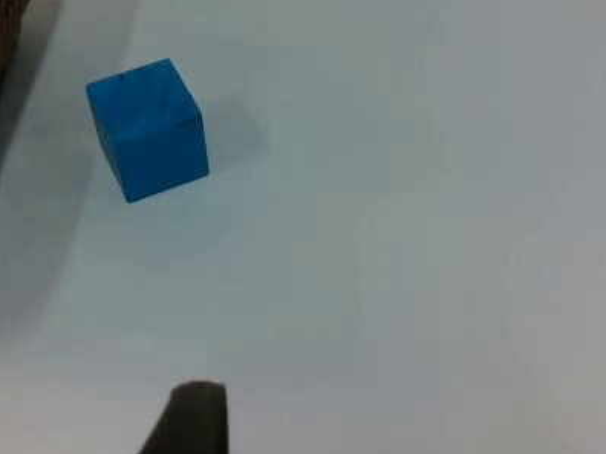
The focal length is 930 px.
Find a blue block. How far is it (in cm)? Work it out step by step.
Pixel: (146, 113)
Edge pixels: (130, 70), (172, 187)
Span in pixels = √((172 − 130)² + (187 − 70)²) = 124 px
Actual span ≈ 6.7 cm
Distance = focal length × actual span ÷ span in pixels = 930 × 6.7 ÷ 124 = 50.2 cm
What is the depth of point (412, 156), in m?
0.520
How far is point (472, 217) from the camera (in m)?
0.490
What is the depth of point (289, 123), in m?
0.543
